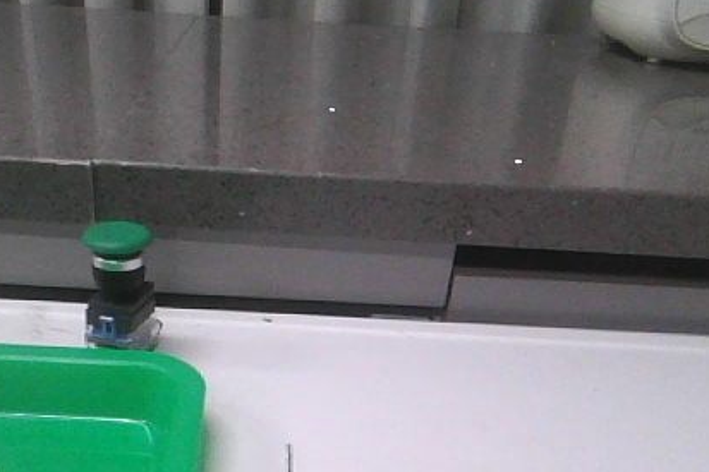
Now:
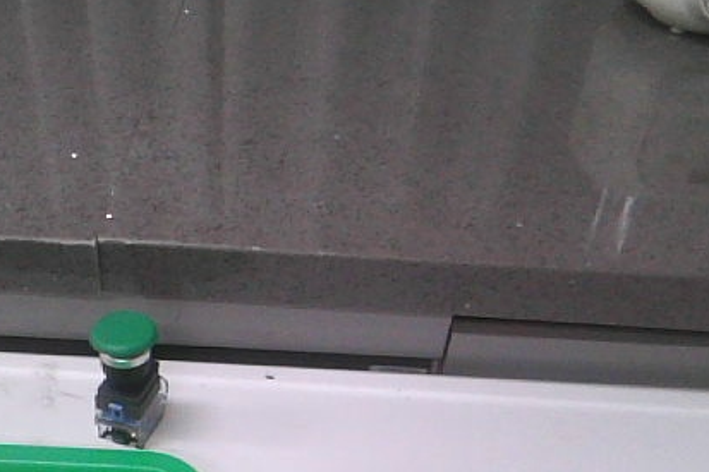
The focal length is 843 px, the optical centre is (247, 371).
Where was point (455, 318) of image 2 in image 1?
[458, 252]
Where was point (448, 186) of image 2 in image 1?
[444, 139]
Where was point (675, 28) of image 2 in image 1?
[651, 58]
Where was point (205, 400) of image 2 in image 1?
[200, 336]
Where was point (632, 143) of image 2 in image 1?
[622, 119]
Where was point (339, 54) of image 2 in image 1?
[331, 63]
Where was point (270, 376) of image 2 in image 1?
[268, 320]
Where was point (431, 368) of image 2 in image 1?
[434, 316]
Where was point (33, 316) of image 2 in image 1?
[24, 257]
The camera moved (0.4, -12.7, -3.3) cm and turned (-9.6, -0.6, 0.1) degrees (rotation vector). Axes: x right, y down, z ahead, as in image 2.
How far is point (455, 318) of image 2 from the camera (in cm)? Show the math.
In image 1: (458, 252)
Lens distortion: small
Without the rotation = (458, 252) rotated by (9.6, 0.6, -0.1) degrees = (476, 102)
Parallax in y = 102 - 318 = -216 px
Pixels from centre = 102 - 371 = -269 px
Depth = (focal length · move down - pixels from centre · move ahead) / parallax = (843 · (-12.7) - (-269) · (-3.3)) / (-216) = (-10706.1 - 887.7) / (-216) = -11593.8 / (-216) = 53.7 cm
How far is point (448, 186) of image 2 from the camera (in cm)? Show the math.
In image 1: (444, 139)
Lens distortion: small
Without the rotation = (444, 139) rotated by (9.6, 0.6, -0.1) degrees = (466, -23)
Parallax in y = -23 - 186 = -209 px
Pixels from centre = -23 - 371 = -394 px
Depth = (focal length · move down - pixels from centre · move ahead) / parallax = (843 · (-12.7) - (-394) · (-3.3)) / (-209) = (-10706.1 - 1300.2) / (-209) = -12006.3 / (-209) = 57.4 cm
